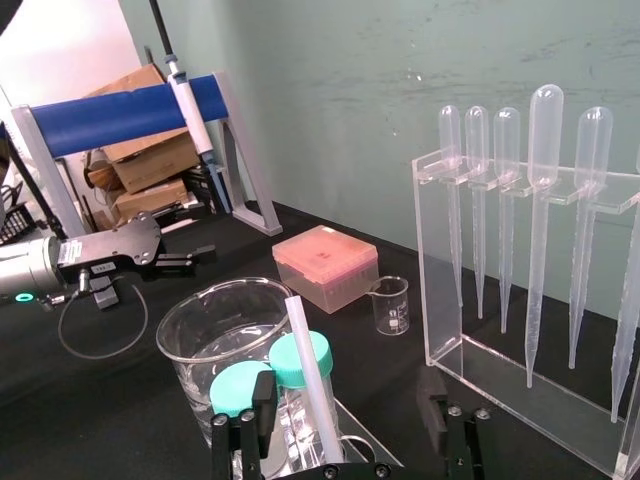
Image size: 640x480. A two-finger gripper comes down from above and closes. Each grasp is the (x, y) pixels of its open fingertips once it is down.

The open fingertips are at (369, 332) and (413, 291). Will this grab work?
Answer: Yes

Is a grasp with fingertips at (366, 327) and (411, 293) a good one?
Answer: Yes

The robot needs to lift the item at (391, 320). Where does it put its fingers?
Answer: [[361, 313], [420, 307]]

